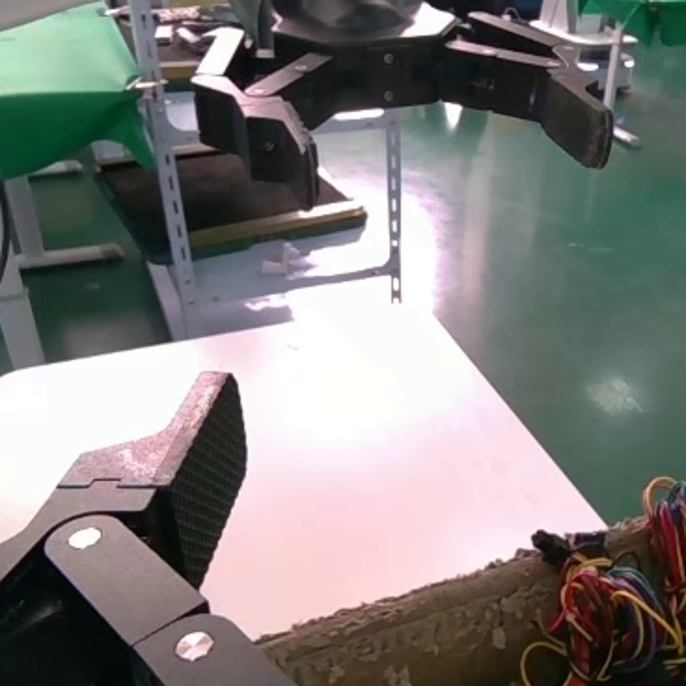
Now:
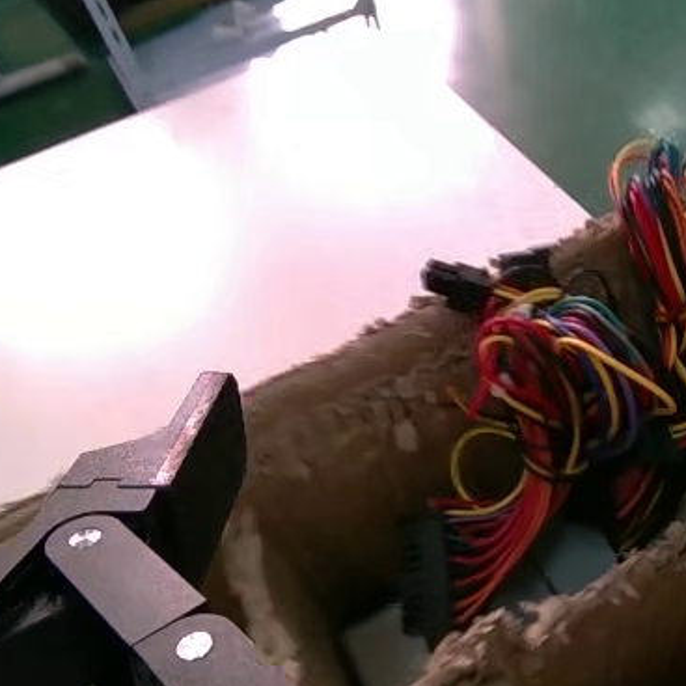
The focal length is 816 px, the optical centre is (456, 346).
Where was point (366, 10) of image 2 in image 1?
[392, 272]
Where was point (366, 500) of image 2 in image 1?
[461, 679]
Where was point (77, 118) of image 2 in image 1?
[103, 300]
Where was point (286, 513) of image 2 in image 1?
[414, 678]
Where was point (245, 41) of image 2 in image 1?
[287, 277]
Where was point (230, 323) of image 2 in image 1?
[280, 526]
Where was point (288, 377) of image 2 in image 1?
[441, 586]
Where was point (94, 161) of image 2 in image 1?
[174, 366]
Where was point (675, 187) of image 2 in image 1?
out of view
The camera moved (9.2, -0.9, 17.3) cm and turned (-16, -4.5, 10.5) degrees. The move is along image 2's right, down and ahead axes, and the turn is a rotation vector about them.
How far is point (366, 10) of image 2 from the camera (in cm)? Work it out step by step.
Match in image 1: (392, 272)
Lens distortion: small
With the camera's turn undone = (392, 272) rotated by (16, 4.5, -10.5) degrees = (419, 40)
Disparity in x = 419 - 366 = 53 px
Pixels from centre = 419 - 456 = -37 px
Depth = (focal length * move right - pixels from centre * move ahead) / disparity = (816 * 9.2 - (-37) * 17.3) / 53 = (7507.2 - (-640.1)) / 53 = 8147.3 / 53 = 153.7 cm
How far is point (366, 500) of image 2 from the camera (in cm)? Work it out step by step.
Match in image 1: (461, 679)
Lens distortion: small
With the camera's turn undone = (461, 679) rotated by (16, 4.5, -10.5) degrees = (560, 425)
Disparity in x = 560 - 366 = 194 px
Pixels from centre = 560 - 456 = 104 px
Depth = (focal length * move right - pixels from centre * move ahead) / disparity = (816 * 9.2 - 104 * 17.3) / 194 = (7507.2 - 1799.2) / 194 = 5708 / 194 = 29.4 cm
